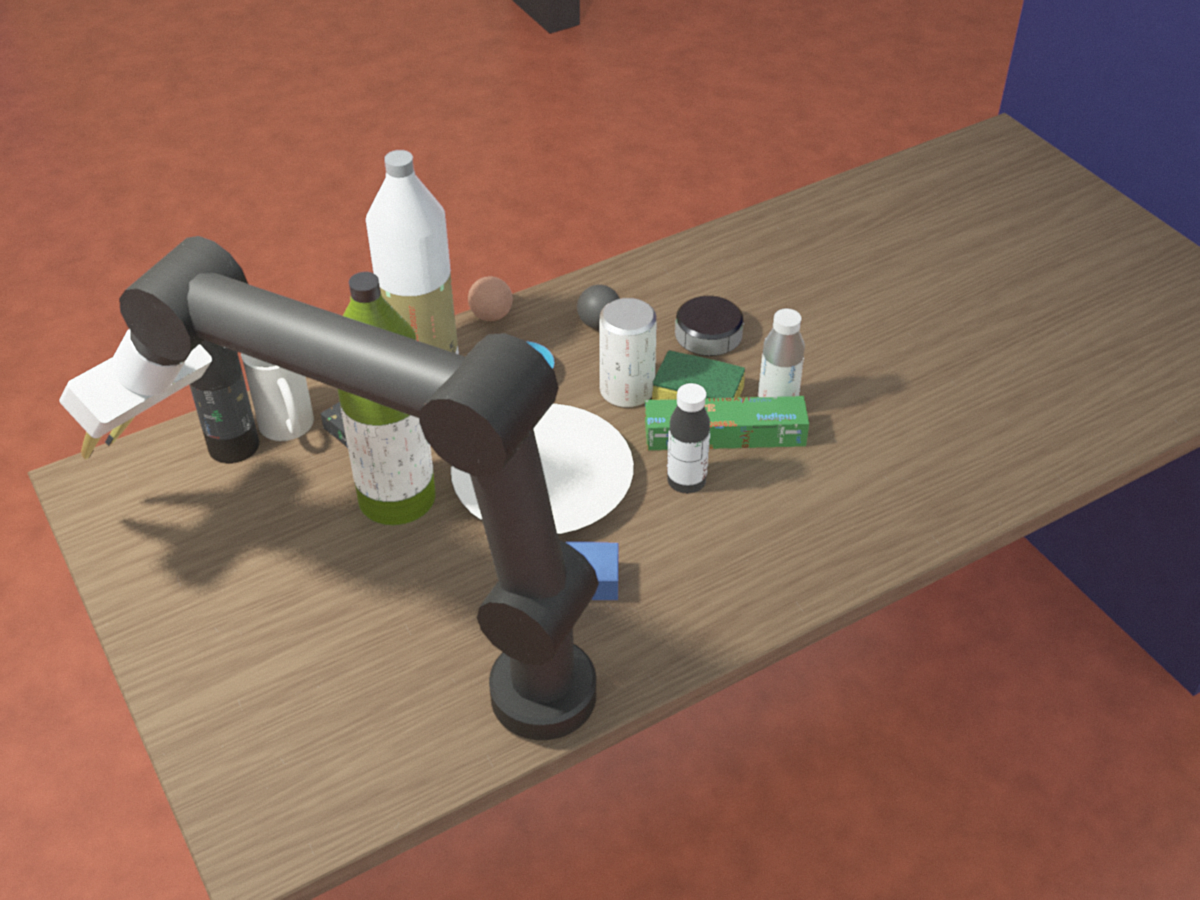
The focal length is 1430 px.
Out of the mug @ (x=278, y=400) and pixel (x=1164, y=625), the one further from the camera is pixel (x=1164, y=625).
The real-world distance between the mug @ (x=278, y=400) and the can @ (x=627, y=352) is approximately 0.41 m.
In camera coordinates, the can @ (x=627, y=352) has a depth of 1.66 m.
distance from the sponge @ (x=699, y=373) to the bottle @ (x=688, y=441) is roughly 0.18 m
Depth-wise, of pixel (x=157, y=413) and the sponge @ (x=699, y=373), the nearer is the sponge @ (x=699, y=373).
Of pixel (x=622, y=261) and the bottle @ (x=688, y=441), the shallower in depth is the bottle @ (x=688, y=441).
